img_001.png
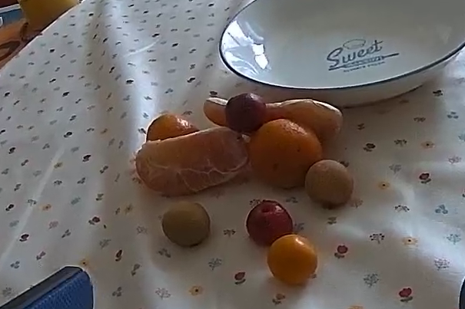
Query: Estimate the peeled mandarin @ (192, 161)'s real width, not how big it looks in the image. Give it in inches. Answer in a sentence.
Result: It's about 1.5 in across.
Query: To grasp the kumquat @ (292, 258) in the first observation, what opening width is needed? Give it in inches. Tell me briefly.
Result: 1.0 in wide.
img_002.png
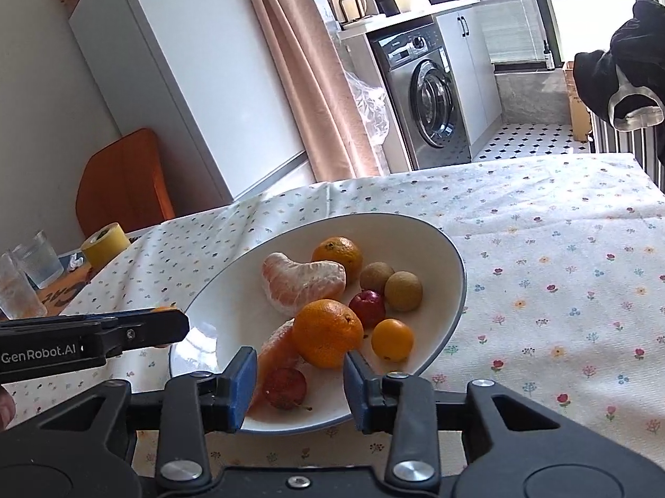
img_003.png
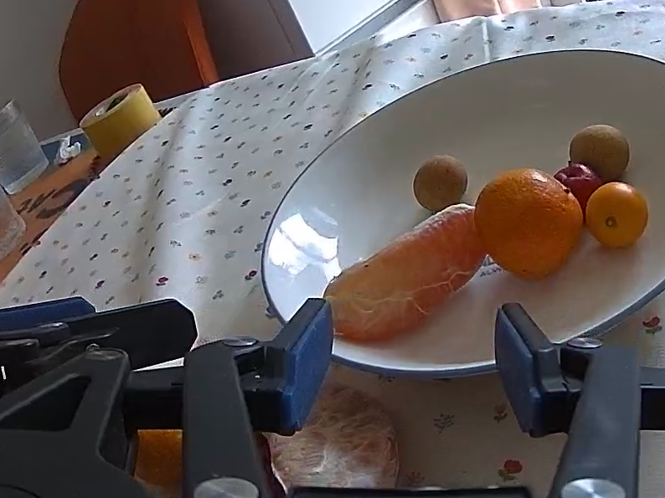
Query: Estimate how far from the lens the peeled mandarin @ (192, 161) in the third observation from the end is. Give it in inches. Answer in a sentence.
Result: The camera is 14.0 in from the peeled mandarin @ (192, 161) in the third observation from the end.
